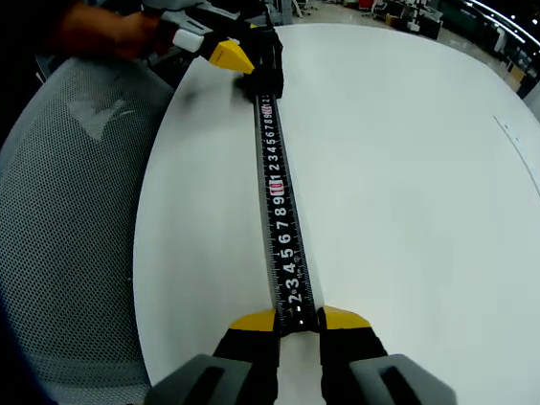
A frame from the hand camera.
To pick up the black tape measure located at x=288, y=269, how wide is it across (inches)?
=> 0.9 in
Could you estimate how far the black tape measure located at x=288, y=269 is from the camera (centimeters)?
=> 12.2 cm
